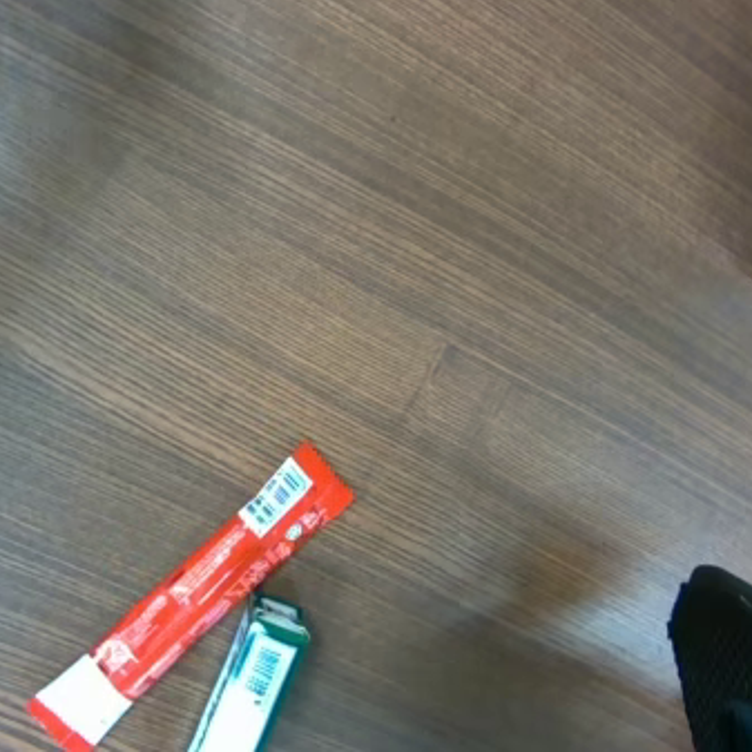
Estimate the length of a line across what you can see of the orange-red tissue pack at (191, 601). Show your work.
True size ≈ 2.7 cm
Edges: (168, 576), (212, 623)
Size in pixels = √((212 - 168)² + (623 - 576)²) = 64 px
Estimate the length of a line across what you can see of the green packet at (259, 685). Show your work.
True size ≈ 2.6 cm
Edges: (222, 670), (284, 695)
Size in pixels = √((284 - 222)² + (695 - 670)²) = 67 px
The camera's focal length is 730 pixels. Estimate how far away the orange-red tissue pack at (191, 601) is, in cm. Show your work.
Distance = focal length · true size / size in pixels = 730 · 2.7 / 64 = 30.8 cm
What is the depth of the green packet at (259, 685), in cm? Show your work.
Distance = focal length · true size / size in pixels = 730 · 2.6 / 67 = 28.3 cm
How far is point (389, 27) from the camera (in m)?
0.33
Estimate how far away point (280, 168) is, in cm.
31.9
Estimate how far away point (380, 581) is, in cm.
32.9
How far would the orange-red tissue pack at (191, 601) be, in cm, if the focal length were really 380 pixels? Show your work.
Distance = focal length · true size / size in pixels = 380 · 2.7 / 64 = 16.0 cm
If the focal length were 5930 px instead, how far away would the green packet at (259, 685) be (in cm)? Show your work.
Distance = focal length · true size / size in pixels = 5930 · 2.6 / 67 = 230.1 cm
